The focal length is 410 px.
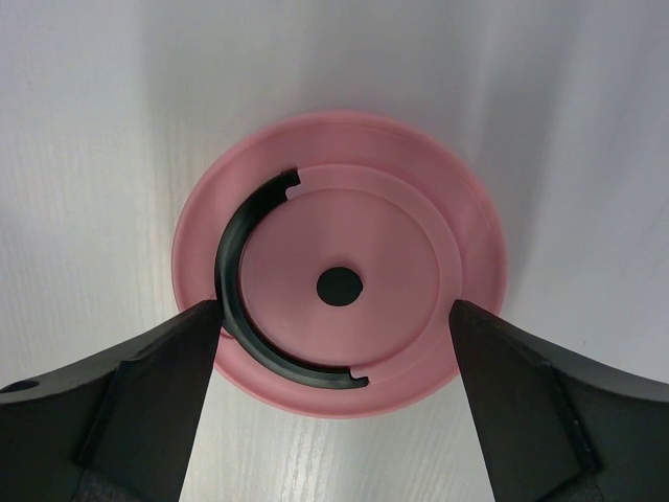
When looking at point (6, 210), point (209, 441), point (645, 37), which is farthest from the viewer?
point (209, 441)

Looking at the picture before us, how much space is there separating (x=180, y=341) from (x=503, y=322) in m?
0.090

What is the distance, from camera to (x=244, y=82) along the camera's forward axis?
140mm

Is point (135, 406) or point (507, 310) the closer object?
point (135, 406)

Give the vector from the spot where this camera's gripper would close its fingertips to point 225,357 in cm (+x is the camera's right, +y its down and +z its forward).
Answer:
(-4.3, 2.1, 1.2)

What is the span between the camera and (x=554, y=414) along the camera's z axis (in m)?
0.078

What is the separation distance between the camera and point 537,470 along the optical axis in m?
0.085

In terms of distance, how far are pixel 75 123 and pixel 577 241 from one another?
195 millimetres

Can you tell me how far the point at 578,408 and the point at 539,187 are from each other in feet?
0.339

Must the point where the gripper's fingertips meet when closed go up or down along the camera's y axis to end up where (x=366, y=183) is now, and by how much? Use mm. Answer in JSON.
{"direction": "up", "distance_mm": 44}

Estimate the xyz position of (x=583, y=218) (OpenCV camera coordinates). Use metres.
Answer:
(0.095, -0.014, 0.157)

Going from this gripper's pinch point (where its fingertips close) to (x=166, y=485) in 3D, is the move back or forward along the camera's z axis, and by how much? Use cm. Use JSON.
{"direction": "back", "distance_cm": 4.7}

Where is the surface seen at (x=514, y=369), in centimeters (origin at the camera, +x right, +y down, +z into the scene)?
(4.1, 2.7, 9.6)

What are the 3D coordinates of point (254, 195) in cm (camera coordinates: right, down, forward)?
(-2.9, -2.1, 14.0)

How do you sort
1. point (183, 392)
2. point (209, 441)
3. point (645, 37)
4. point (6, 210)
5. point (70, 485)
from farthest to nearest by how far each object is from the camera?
point (209, 441) → point (6, 210) → point (645, 37) → point (183, 392) → point (70, 485)

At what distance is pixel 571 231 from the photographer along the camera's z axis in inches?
6.27

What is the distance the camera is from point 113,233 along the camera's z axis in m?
0.162

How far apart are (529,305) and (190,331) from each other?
134mm

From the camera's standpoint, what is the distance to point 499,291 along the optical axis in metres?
0.154

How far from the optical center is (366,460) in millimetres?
206

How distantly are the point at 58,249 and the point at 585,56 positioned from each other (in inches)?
8.23

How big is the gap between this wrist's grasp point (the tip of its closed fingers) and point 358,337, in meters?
0.017

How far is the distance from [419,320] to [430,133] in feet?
0.227

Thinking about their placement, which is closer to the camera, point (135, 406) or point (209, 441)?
point (135, 406)

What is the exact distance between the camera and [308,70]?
0.139m

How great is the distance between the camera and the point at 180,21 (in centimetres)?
13.4

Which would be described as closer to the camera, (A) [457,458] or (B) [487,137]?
(B) [487,137]
